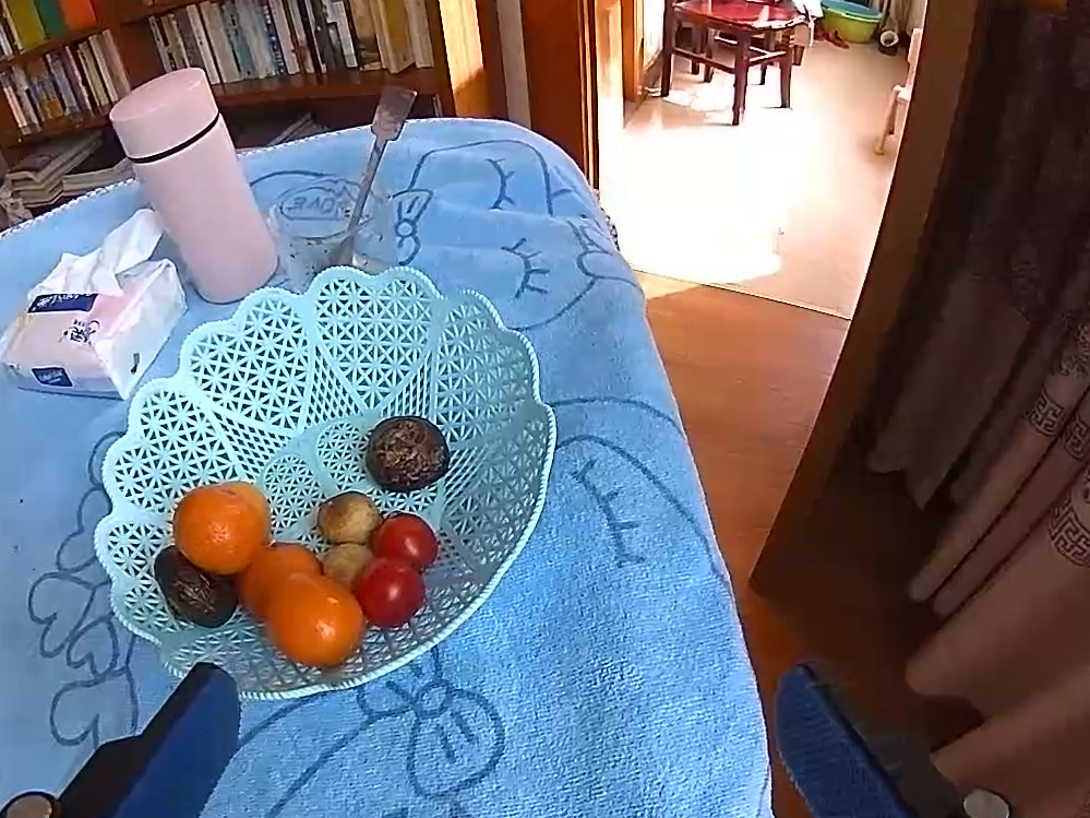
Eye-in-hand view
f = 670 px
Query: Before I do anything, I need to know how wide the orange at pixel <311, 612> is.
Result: 0.038 meters
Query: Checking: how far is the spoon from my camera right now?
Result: 0.346 meters
